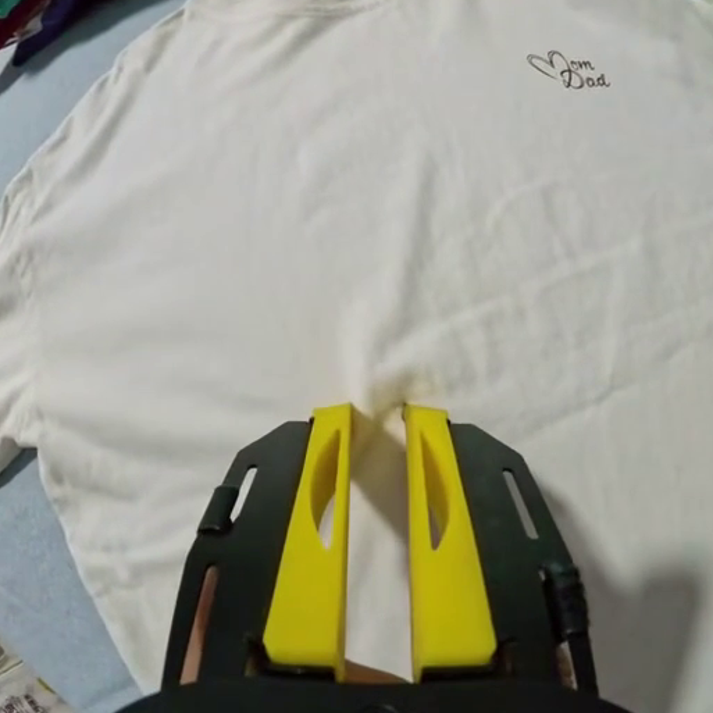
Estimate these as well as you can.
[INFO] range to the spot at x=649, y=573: 0.158 meters.
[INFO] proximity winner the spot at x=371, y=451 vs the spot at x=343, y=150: The spot at x=371, y=451.
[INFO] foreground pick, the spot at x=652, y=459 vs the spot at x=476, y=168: The spot at x=652, y=459.
